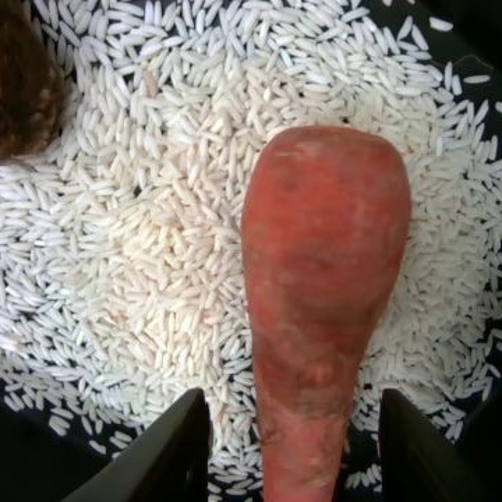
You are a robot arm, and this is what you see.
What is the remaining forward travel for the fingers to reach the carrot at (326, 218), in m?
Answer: 0.017 meters.
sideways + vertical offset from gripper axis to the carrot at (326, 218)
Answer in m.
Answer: Right: 0.007 meters, then up: 0.037 meters.
